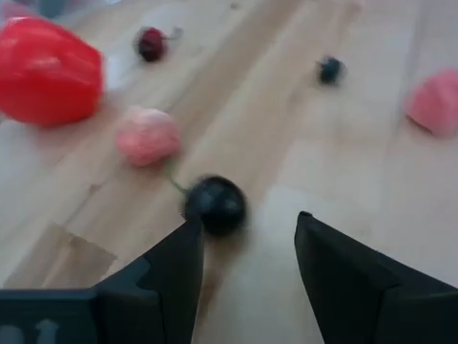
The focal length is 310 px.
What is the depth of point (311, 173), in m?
0.14
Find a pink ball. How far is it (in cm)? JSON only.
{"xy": [441, 101], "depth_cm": 14.3}
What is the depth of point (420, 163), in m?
0.14
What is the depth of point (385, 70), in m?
0.19
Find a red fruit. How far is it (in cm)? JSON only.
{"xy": [42, 65], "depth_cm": 15.2}
